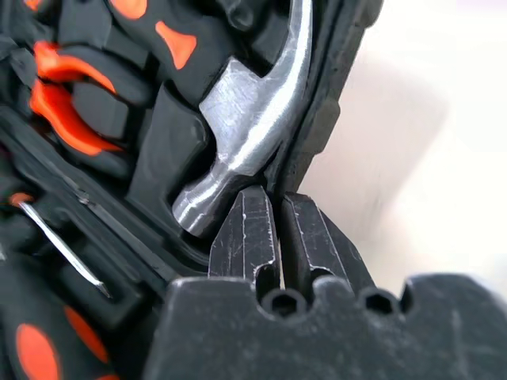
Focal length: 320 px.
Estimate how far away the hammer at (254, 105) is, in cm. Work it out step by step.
Physical size ≈ 6.8 cm
Endpoints: (176, 221), (312, 21)
Size in pixels = √((312 − 176)² + (221 − 21)²) = 242 px
Distance = focal length × physical size ÷ size in pixels = 320 × 6.8 ÷ 242 = 9.0 cm
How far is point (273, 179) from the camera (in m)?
0.088
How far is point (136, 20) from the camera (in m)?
0.120
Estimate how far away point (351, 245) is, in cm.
6.3
